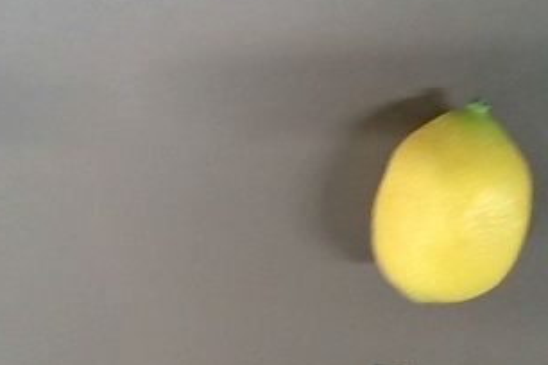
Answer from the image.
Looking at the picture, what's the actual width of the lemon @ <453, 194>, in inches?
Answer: Probably around 2.9 inches.
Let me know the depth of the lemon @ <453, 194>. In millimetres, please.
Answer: Roughly 281 millimetres from the viewpoint.
